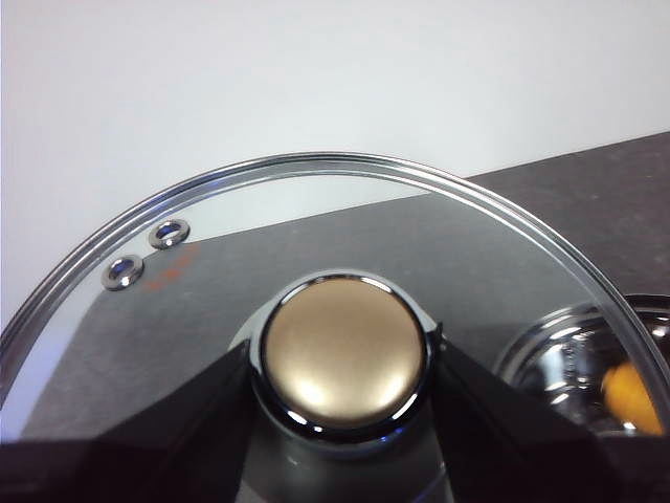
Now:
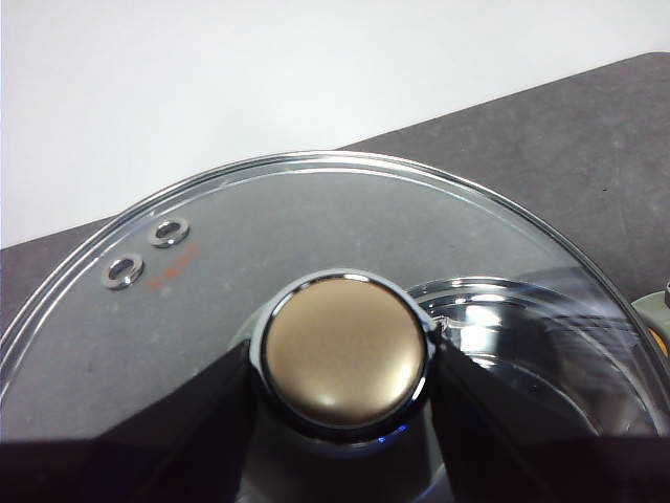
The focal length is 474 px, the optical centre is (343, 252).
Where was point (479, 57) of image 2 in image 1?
out of view
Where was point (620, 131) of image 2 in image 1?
out of view
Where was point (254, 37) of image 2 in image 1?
[441, 62]
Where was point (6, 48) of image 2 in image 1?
[241, 72]
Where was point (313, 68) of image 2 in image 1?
[493, 91]
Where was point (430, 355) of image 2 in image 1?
on the gripper
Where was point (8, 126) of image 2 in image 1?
[233, 135]
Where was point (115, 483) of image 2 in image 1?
on the gripper
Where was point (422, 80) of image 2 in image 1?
[607, 103]
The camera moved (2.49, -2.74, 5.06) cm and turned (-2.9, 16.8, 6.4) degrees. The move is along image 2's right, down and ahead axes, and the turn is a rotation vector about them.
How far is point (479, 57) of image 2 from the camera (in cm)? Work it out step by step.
Match in image 1: out of view, so can't triangulate
Depth by eye ≈ 80.5 cm
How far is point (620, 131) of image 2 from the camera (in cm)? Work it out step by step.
Match in image 1: out of view, so can't triangulate
Depth by eye ≈ 74.8 cm
